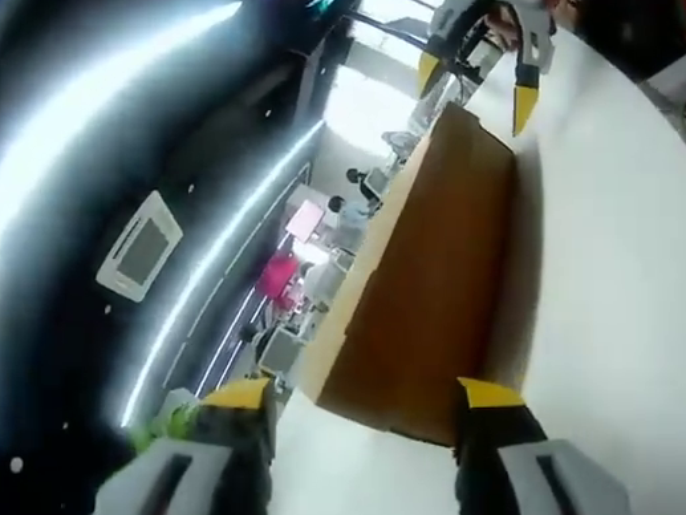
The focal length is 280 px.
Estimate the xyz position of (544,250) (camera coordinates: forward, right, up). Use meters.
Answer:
(0.157, 0.139, 0.006)

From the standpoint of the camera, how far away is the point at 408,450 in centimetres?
18.1

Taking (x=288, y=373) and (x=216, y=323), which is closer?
(x=288, y=373)

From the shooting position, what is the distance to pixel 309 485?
11.96 inches

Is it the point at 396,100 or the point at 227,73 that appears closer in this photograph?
the point at 227,73

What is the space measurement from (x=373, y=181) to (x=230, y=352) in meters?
3.988

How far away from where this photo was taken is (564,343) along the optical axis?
4.17 inches

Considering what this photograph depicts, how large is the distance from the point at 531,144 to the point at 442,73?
0.121 metres

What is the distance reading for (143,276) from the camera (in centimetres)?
233.9

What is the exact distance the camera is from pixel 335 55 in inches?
166.55

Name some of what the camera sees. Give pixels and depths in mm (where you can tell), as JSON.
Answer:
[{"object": "white table", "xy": [630, 299]}, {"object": "shoe box", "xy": [425, 299], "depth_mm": 162}]

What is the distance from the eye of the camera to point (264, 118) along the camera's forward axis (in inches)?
137.73

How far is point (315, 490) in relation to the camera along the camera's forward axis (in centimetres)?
27.8

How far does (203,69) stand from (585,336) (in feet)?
9.625

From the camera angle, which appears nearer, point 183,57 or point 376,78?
point 183,57

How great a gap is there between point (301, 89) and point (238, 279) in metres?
3.720

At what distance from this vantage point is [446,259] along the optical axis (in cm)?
17.7

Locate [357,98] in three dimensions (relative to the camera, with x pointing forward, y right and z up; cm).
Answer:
(479.3, 24.5, 306.0)
